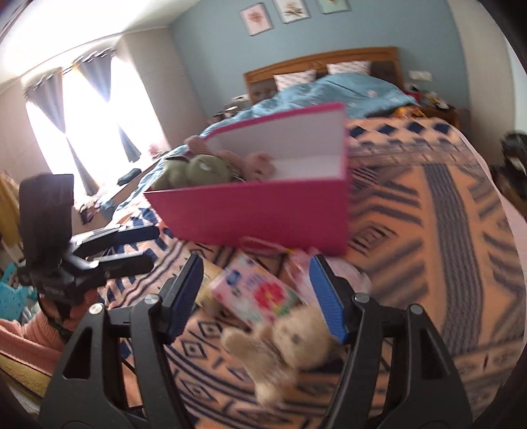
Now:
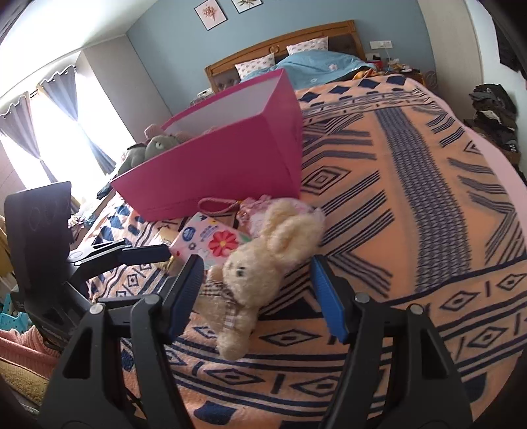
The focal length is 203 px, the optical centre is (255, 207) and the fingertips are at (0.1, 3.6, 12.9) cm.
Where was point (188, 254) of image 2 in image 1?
[231, 301]
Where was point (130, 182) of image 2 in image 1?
[168, 201]
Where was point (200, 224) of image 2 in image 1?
[247, 270]
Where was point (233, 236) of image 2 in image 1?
[279, 289]
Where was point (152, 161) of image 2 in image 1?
[200, 190]
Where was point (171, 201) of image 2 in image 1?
[210, 228]
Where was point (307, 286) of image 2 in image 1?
[345, 347]
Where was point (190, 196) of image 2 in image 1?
[232, 229]
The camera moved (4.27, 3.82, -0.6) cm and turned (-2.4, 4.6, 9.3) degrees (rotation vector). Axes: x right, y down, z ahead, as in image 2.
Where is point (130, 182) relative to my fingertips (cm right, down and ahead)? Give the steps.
Same point in image 1: (168, 201)
Lens distortion: too large to triangulate
Depth by eye ≈ 25.8 cm
Right of the camera ≈ -18.6 cm
Down from the camera ≈ -3.6 cm
Offset = (right, down, depth) − fingertips = (-18.6, -3.6, 25.8) − (0.1, 3.6, 12.9) = (-18.7, -7.2, 12.9) cm
Between the fingers? no
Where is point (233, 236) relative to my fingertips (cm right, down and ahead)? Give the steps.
Same point in image 1: (279, 289)
Lens distortion: too large to triangulate
Depth by eye ≈ 18.4 cm
Right of the camera = (x − centre x) × depth ÷ focal length = (233 − 255) × 18.4 ÷ 203 = -2.0 cm
Down from the camera = (y − centre y) × depth ÷ focal length = (236 − 207) × 18.4 ÷ 203 = 2.6 cm
Offset = (right, down, depth) − fingertips = (-2.0, 2.6, 18.4) − (0.1, 3.6, 12.9) = (-2.1, -1.0, 5.5) cm
Between the fingers? no
